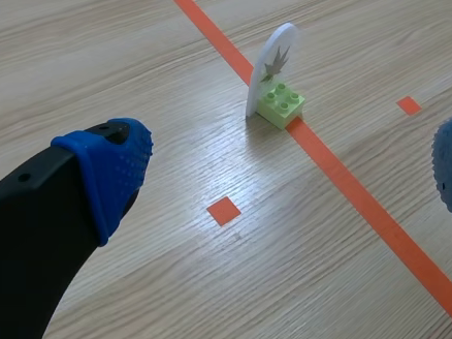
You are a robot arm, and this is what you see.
The green brick is approximately 3.6 cm in width.
